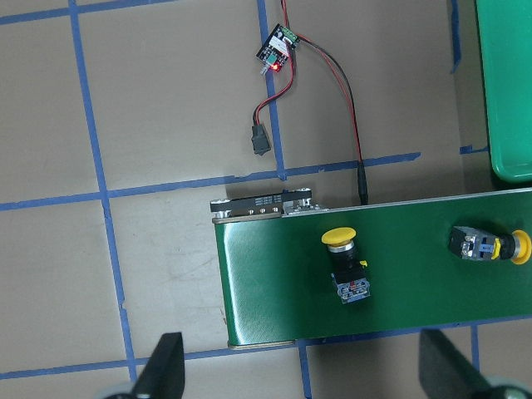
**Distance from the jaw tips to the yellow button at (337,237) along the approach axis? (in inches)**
11.1

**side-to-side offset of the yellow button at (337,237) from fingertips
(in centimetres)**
6.4 right

